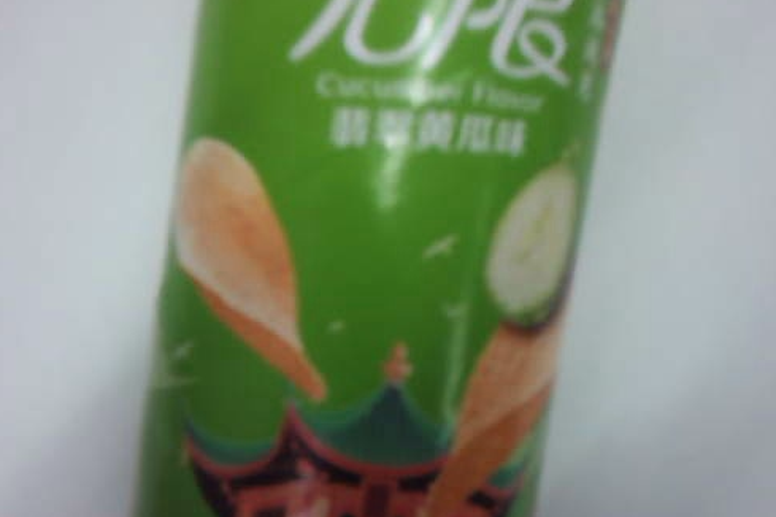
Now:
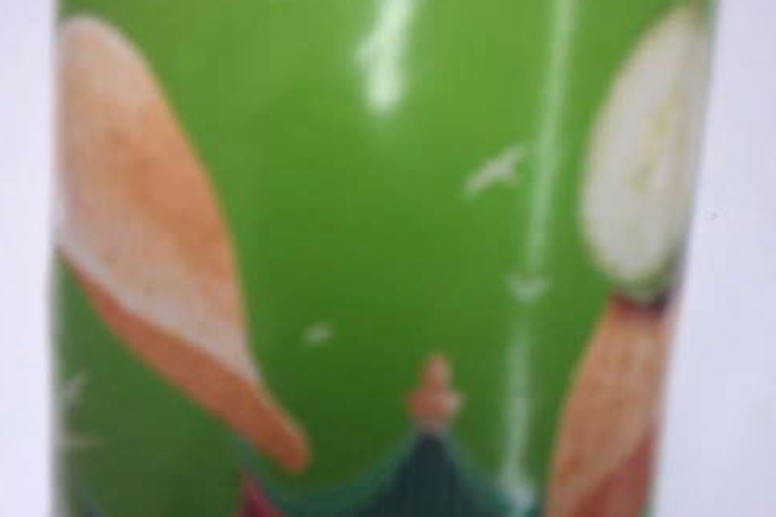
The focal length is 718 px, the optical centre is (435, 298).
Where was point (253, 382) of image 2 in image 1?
moved
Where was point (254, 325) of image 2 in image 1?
moved
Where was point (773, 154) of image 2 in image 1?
out of view
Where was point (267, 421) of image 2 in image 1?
moved
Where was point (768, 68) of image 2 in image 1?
out of view
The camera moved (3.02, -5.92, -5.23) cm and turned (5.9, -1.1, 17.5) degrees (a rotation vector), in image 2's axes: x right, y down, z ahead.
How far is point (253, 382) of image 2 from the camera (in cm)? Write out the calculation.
Same point in image 1: it moved, so can't triangulate
Depth: about 4.4 cm
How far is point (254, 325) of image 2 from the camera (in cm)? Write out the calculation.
Same point in image 1: it moved, so can't triangulate
Depth: about 4.4 cm
